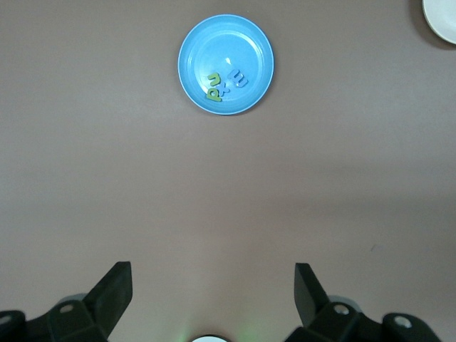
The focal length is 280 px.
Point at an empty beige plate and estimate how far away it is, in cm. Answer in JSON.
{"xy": [442, 18], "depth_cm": 54.0}
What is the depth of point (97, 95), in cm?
61.6
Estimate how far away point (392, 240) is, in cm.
63.2
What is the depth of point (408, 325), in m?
0.092
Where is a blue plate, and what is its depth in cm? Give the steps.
Location: (246, 43)
Edges: (225, 14), (225, 115)
Size in pixels = 115 - 14 = 101 px
True size ~ 19.9 cm
Distance from the camera = focal length * true size / size in pixels = 280 * 19.9 / 101 = 55.2 cm
